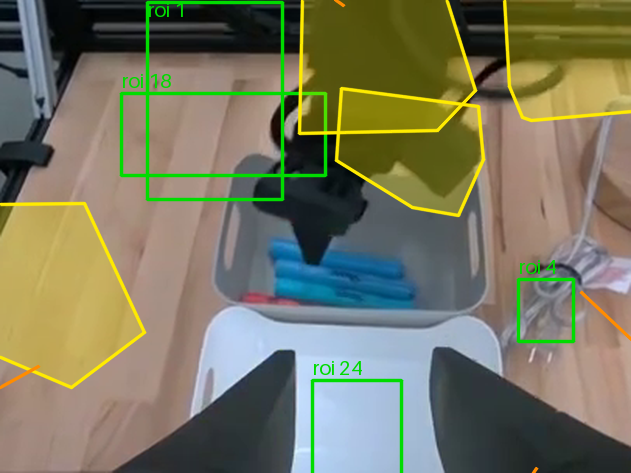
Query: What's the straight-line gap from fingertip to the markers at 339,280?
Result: 31.2cm.
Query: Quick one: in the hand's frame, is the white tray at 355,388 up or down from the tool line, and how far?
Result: Down by 16.0cm.
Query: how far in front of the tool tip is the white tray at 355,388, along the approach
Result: 24.6cm.
